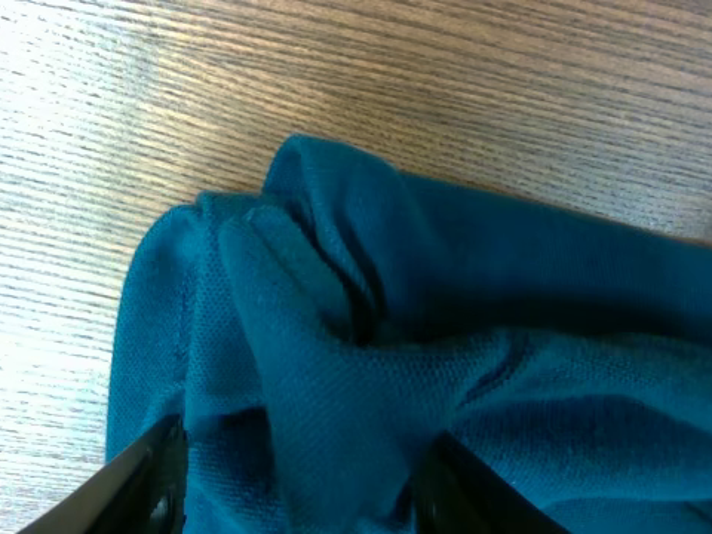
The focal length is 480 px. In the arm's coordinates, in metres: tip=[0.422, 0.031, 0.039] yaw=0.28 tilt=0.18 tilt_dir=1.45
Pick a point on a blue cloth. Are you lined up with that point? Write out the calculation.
Blue cloth: pixel (368, 309)
Spot straight below the gripper: (286, 332)
Gap right in the image ≈ 0.019 m
Gap up in the image ≈ 0.015 m
Image right, in the arm's axes = (cos(yaw), sin(yaw)) = (cos(0.28), sin(0.28)) = (0.961, 0.276)
Image up, in the arm's axes = (-sin(yaw), cos(yaw)) = (-0.276, 0.961)
Move = gap right × image right + gap up × image up = 0.019 × (0.961, 0.276) + 0.015 × (-0.276, 0.961) = (0.014, 0.020) m
New position = tip + move = (0.422, 0.031) + (0.014, 0.020) = (0.436, 0.051) m
Length of the move = √(0.014² + 0.020²) = 0.024 m
Lined up (within 0.02 m)? 0.024 ≥ 0.02, so no
